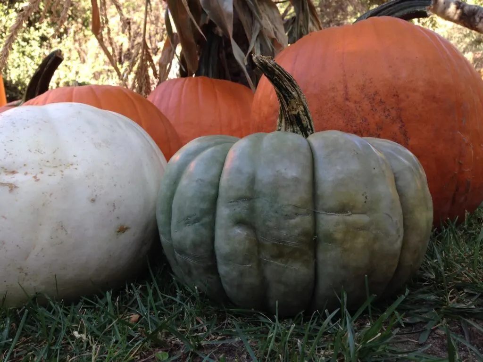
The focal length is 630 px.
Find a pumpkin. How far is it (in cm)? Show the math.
Location: (294, 214)
Edges: (156, 209), (430, 216)
Span in the image = sqrt((430 - 156)**2 + (216 - 209)**2) = 274 px
True span ~ 28.4 cm
Distance from the camera = focal length * true span / span in the image = 630 * 28.4 / 274 = 65.3 cm
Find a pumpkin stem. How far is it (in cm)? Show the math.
Location: (286, 98)
Edges: (259, 54), (307, 136)
Span in the image = sqrt((307 - 259)**2 + (136 - 54)**2) = 95 px
True span ~ 10.8 cm
Distance from the camera = focal length * true span / span in the image = 630 * 10.8 / 95 = 71.6 cm
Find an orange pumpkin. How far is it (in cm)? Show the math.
Location: (103, 102)
Edges: (32, 78), (178, 136)
Span in the image = sqrt((178 - 32)**2 + (136 - 78)**2) = 157 px
True span ~ 24.0 cm
Distance from the camera = focal length * true span / span in the image = 630 * 24.0 / 157 = 96.3 cm
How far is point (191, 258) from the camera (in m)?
0.674
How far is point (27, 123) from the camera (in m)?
0.717
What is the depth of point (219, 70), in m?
1.163
